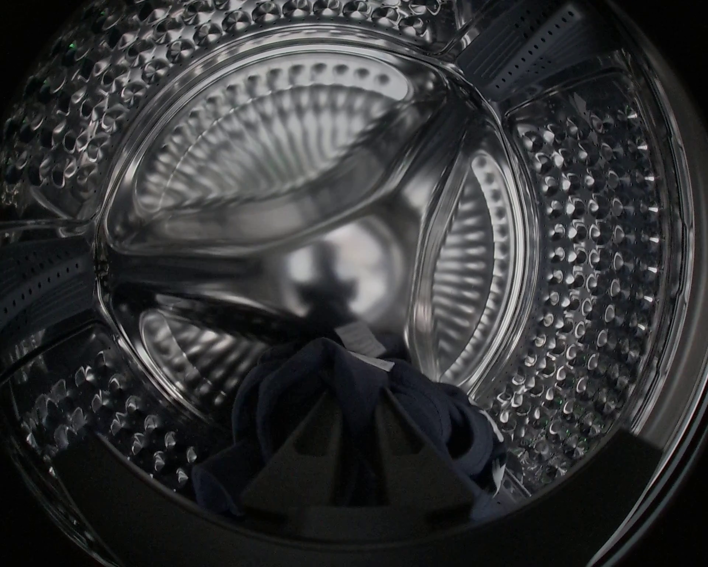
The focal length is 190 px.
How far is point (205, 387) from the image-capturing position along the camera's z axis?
153 millimetres

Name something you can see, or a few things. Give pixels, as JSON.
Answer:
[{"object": "dark navy garment", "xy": [296, 376]}, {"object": "drum", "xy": [591, 220]}]

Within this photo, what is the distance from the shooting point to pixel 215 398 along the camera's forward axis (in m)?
0.15
